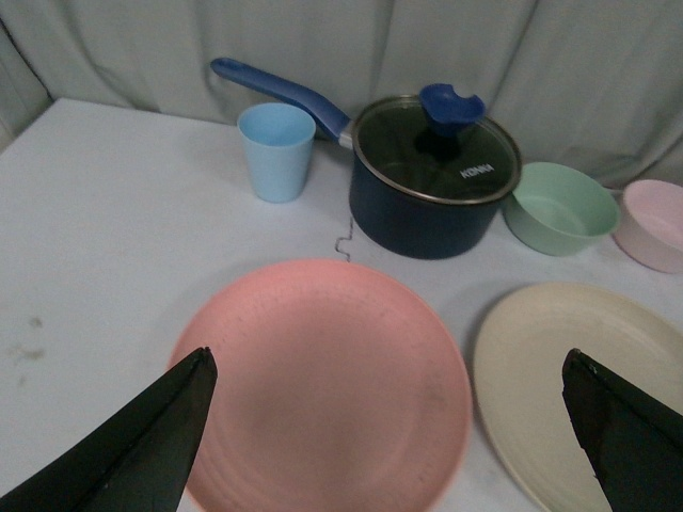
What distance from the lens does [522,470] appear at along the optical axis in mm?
307

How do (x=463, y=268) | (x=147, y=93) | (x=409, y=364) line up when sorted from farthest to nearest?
1. (x=147, y=93)
2. (x=463, y=268)
3. (x=409, y=364)

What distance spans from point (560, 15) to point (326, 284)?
32.1 cm

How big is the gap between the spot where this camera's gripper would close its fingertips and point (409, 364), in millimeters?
269

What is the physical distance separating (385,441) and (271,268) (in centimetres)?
16.9

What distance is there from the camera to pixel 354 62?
17.44 inches

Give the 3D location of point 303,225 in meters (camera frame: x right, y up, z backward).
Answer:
(-0.040, 0.039, -0.455)

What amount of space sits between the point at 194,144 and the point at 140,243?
161 mm

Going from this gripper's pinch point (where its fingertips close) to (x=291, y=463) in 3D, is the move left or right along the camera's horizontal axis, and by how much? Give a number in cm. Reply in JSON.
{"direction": "left", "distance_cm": 4.4}

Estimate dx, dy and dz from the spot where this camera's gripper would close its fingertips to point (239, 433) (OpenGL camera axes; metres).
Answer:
(-0.083, -0.104, -0.207)

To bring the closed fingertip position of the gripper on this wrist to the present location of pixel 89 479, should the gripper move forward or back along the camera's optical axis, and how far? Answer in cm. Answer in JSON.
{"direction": "back", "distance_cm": 4.0}

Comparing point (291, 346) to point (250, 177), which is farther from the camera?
point (250, 177)

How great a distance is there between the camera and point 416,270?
434 mm

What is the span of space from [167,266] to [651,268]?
0.52 meters

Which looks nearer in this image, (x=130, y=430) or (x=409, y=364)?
(x=130, y=430)

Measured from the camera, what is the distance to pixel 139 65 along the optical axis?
48.0 centimetres

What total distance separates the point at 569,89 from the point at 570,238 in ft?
0.51

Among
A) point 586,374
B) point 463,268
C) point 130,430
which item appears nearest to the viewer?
point 130,430

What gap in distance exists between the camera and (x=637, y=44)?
39.5cm

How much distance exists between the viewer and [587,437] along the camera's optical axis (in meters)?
0.09

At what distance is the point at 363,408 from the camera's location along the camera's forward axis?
0.33 m

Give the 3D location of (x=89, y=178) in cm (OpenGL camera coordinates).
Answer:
(-27.6, 9.1, -46.3)

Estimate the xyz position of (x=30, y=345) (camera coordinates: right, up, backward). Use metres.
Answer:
(-0.249, -0.066, -0.338)

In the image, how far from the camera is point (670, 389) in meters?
0.37

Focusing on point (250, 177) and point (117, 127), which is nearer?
point (250, 177)

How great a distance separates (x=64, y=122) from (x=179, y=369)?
1.838 ft

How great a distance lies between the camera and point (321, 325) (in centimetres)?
37.5
